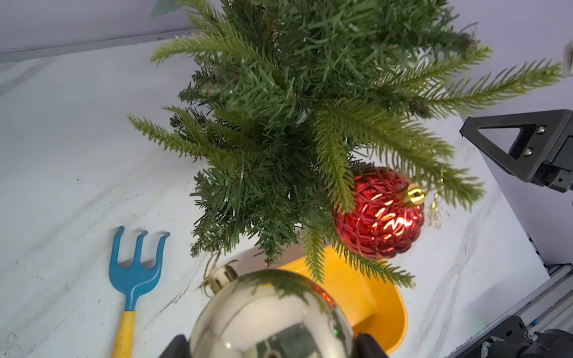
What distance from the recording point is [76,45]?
48.3cm

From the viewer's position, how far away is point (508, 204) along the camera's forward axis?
0.65 meters

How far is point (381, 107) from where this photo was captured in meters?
0.18

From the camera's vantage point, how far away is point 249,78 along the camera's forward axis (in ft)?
0.58

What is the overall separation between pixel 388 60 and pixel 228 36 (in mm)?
118

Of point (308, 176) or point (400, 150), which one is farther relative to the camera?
point (308, 176)

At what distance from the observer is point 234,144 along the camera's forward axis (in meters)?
0.30

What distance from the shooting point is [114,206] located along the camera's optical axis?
0.41m

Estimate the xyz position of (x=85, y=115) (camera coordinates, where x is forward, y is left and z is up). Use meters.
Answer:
(0.441, 0.331, 0.097)

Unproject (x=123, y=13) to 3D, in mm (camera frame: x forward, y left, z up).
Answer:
(491, 291, 275)

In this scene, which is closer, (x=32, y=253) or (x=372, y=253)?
(x=372, y=253)

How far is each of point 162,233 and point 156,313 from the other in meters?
0.11

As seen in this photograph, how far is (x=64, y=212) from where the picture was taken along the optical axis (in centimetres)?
38.8

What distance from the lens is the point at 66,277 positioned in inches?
14.27

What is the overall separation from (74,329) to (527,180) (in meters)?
0.57

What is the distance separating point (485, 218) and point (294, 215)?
57.3 cm

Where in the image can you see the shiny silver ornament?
(272, 314)

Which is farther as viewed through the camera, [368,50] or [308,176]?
[308,176]
